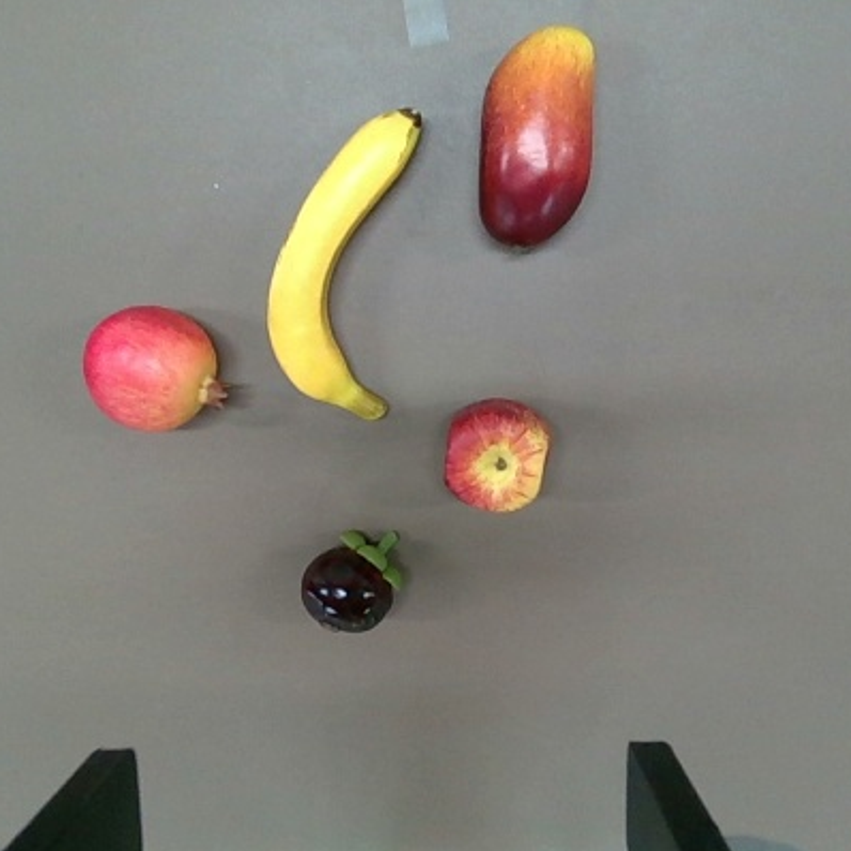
Input: Find the left/right offset of the banana relative to the tips of the gripper. Tell me briefly.
Output: About 31mm left.
Input: How far must I translate sideways so my jaws align with the apple @ (499, 437)? Tell me briefly.
Output: It's 45mm right.
Input: Teleop question: on the wrist feed, do I drive up or down to aim at the apple @ (499, 437)? Tell me briefly.
Output: Go up to aim at the apple @ (499, 437).
Input: Along the direction of approach, how far does the apple @ (499, 437) lie ahead of the tips? Tell me briefly.
Output: It's 345mm.
Input: Am I supposed to move up or down in my camera frame to point at the banana? Tell me briefly.
Output: Up in the wrist-cam view.
